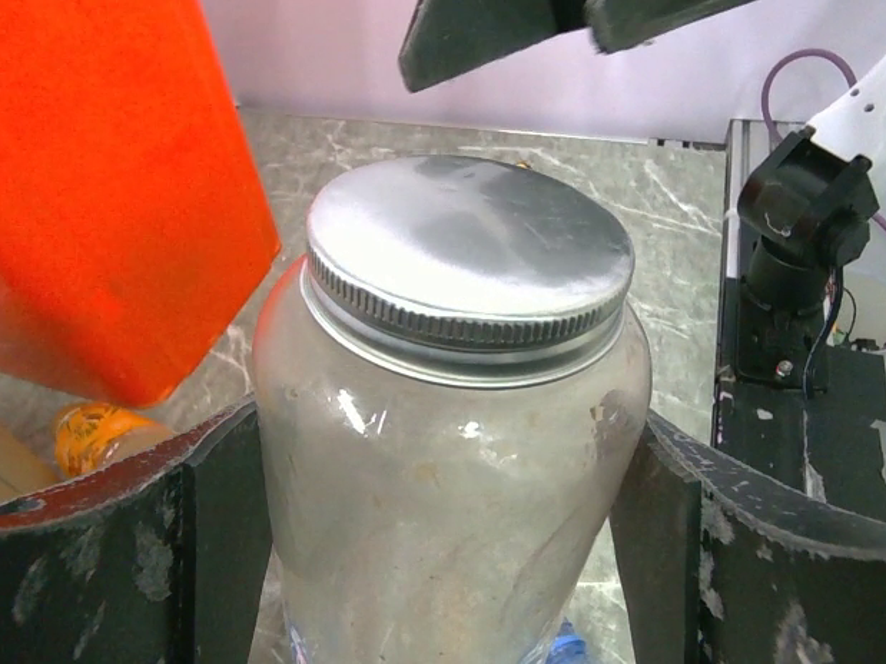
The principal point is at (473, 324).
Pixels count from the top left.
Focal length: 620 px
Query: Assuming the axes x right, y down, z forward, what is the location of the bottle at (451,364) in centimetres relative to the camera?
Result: (-0.3, 0.5, 8.3)
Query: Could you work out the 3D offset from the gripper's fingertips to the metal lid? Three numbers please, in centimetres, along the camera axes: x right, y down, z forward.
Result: (0.6, -2.6, -6.1)
